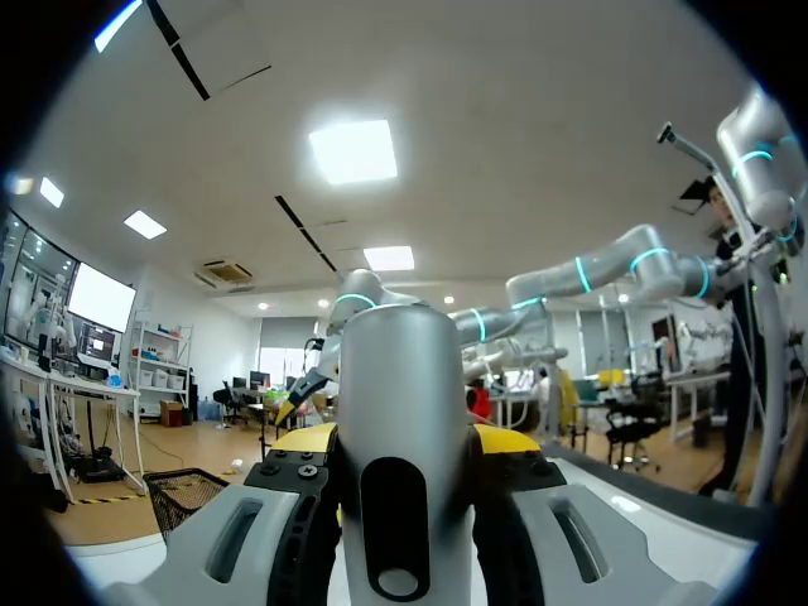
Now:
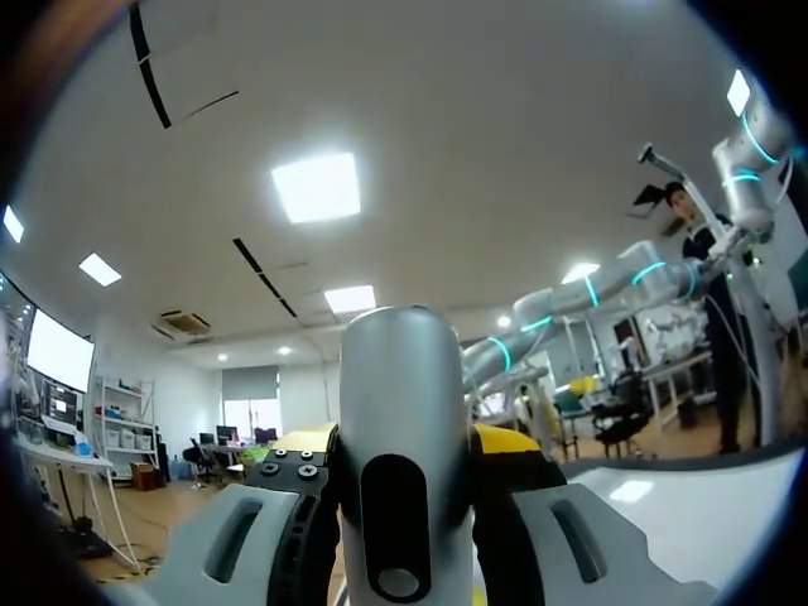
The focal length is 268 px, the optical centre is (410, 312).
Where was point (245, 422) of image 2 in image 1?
[279, 369]
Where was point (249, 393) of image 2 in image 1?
[286, 341]
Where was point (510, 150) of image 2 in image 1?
[548, 124]
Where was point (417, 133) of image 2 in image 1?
[450, 102]
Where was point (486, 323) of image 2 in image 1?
hidden
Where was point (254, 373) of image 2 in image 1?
[293, 322]
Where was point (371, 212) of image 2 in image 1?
[409, 177]
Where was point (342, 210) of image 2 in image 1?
[380, 173]
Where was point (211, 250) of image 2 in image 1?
[254, 206]
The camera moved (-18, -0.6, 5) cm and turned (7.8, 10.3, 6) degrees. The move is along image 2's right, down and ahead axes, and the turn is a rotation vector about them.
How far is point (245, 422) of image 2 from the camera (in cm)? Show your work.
Match in image 1: (279, 369)
Lens distortion: too large to triangulate
Depth ≈ 430.0 cm
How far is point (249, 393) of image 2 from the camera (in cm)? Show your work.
Match in image 1: (286, 341)
Lens distortion: too large to triangulate
Depth ≈ 450.5 cm
